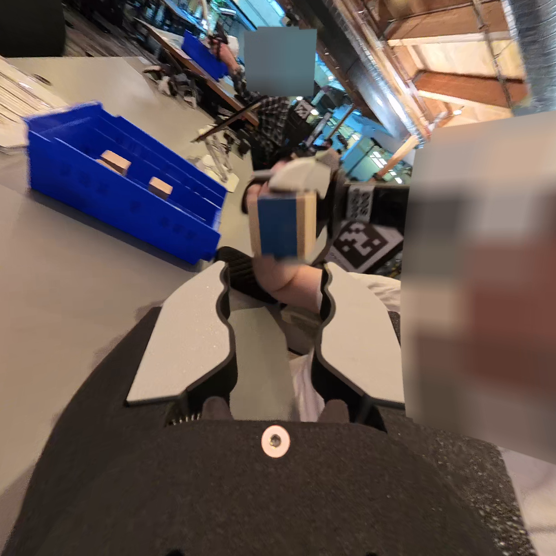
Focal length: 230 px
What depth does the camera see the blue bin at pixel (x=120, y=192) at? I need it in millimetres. 357
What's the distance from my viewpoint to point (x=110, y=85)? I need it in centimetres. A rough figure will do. 84
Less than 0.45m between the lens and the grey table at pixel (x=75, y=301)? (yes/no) Yes.
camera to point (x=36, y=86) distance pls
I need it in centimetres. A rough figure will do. 51
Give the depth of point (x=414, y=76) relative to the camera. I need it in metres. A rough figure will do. 4.87
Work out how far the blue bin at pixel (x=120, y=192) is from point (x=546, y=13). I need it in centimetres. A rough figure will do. 316
